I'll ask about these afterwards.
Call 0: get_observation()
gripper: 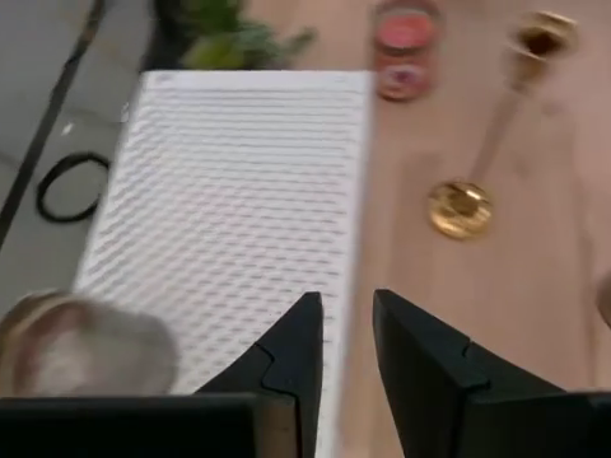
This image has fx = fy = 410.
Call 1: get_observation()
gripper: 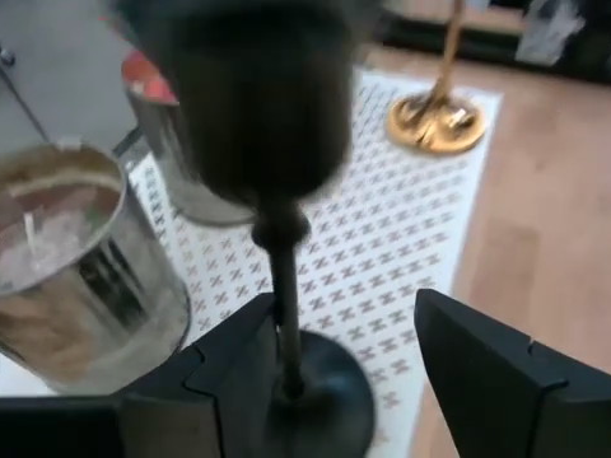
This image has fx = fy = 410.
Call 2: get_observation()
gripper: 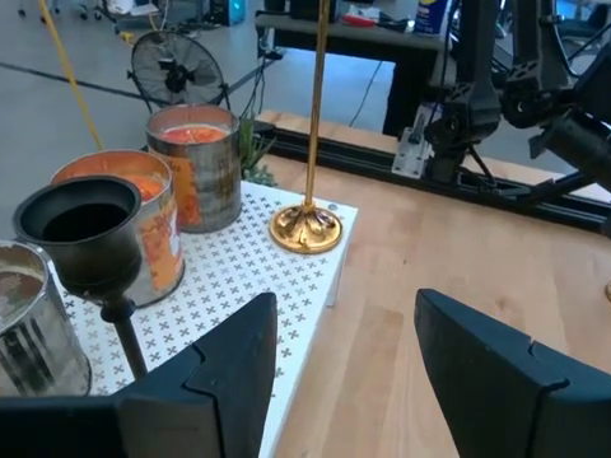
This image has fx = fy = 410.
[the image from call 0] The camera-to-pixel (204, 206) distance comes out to 32.9 cm.
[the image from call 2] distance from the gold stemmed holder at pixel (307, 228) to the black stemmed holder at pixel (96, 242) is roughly 25.7 cm
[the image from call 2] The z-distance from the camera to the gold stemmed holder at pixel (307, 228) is 35.6 cm.
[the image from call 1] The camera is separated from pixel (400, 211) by 24.1 cm.
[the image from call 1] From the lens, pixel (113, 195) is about 15.2 cm away.
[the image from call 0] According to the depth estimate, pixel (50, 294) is 23.0 cm from the camera.
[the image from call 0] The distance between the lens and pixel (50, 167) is 155.2 cm.
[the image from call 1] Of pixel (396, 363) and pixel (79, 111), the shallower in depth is pixel (396, 363).
